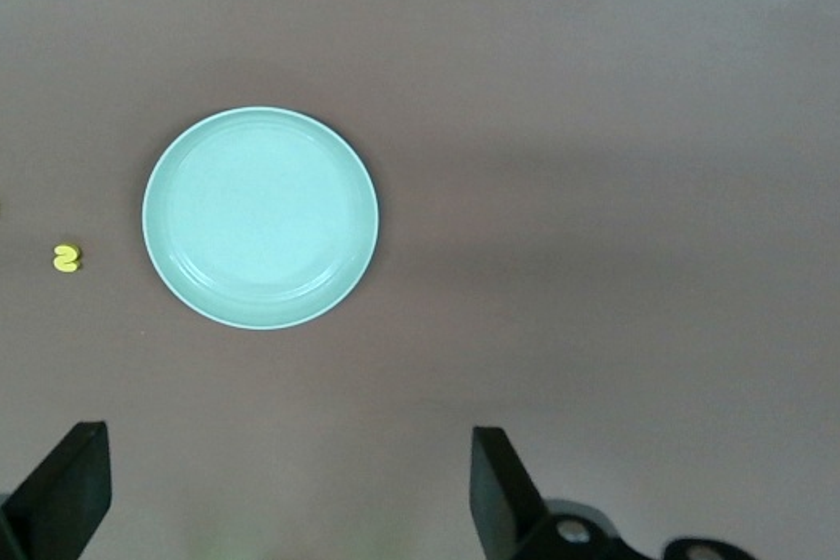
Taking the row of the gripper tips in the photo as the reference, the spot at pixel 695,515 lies below it.
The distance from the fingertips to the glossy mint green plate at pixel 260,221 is 390 millimeters.
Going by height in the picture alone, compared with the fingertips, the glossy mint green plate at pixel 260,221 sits higher.
